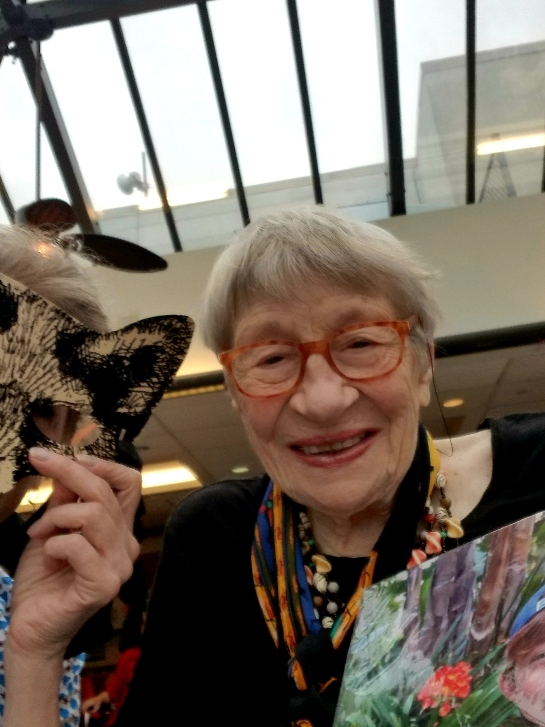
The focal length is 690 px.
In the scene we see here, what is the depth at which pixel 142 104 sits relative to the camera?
557 centimetres

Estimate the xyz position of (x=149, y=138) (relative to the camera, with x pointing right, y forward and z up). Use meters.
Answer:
(-1.03, 5.72, 1.89)

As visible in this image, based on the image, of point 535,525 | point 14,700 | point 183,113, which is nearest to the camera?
point 535,525

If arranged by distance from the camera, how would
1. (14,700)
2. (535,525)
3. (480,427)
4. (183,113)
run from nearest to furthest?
(535,525) → (14,700) → (480,427) → (183,113)

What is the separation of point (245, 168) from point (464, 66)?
1996mm

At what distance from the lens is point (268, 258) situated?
95 centimetres

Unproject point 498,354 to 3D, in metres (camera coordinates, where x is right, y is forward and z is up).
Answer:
(1.90, 5.85, 0.08)

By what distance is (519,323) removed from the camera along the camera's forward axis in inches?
221

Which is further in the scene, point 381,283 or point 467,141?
point 467,141

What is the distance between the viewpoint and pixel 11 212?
616cm

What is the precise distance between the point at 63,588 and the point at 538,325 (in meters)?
5.25

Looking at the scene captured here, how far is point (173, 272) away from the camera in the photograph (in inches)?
239

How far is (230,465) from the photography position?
312 inches

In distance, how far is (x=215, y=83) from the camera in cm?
542

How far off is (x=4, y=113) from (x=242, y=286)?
534 cm

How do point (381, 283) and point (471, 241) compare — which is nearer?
point (381, 283)

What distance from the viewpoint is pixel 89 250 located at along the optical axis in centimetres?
148

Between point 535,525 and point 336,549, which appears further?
point 336,549

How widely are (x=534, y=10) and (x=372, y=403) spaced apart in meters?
5.54

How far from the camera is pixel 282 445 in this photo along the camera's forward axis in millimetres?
942

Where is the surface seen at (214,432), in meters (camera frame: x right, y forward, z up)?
(-0.55, 6.72, -0.66)

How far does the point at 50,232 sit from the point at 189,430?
5.26 meters

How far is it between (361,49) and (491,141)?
1.47m
